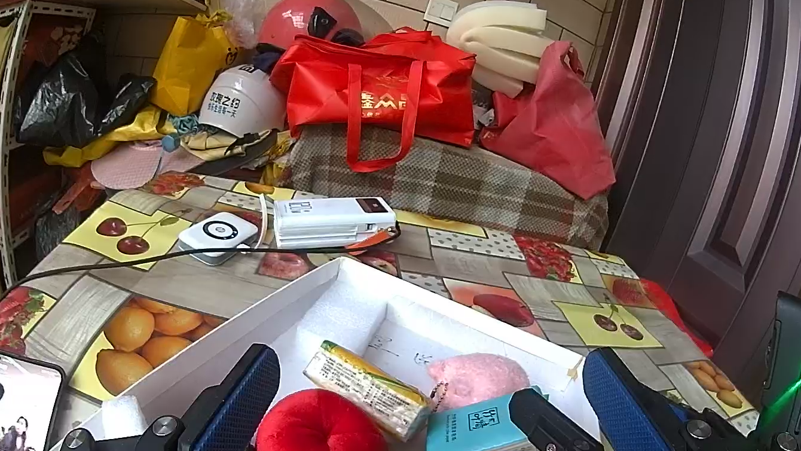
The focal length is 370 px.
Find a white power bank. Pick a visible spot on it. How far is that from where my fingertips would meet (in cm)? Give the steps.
Where the fingertips would meet: pixel (430, 346), depth ≈ 13.1 cm
White power bank: pixel (303, 222), depth ≈ 39.9 cm
Forward = object depth − fingertip depth = 39.9 − 13.1 = 26.8 cm
Right of the fingertips ≈ -14.3 cm
Down from the fingertips ≈ -6.7 cm
Distance = √(forward² + right² + down²) = √(26.8² + (-14.3)² + (-6.7)²) = 31.1 cm
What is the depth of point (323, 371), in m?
0.197
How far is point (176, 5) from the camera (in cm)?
58.0
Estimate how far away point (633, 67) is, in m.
0.793
